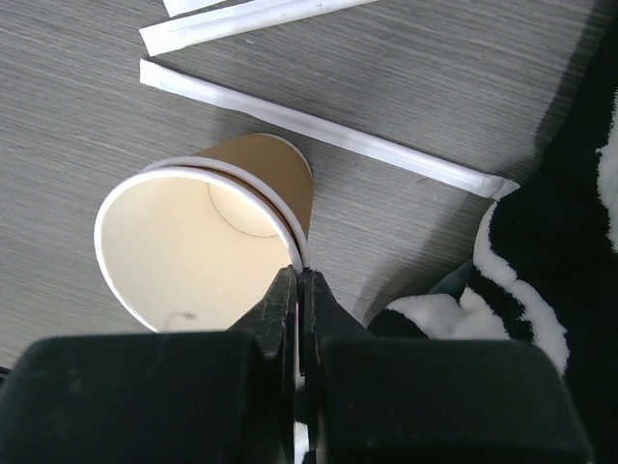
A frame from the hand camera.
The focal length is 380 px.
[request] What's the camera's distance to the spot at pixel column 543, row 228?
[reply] 188mm
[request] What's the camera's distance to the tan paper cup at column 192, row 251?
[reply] 187mm
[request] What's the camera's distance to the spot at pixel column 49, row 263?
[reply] 306mm
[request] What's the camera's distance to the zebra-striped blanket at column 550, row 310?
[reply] 169mm
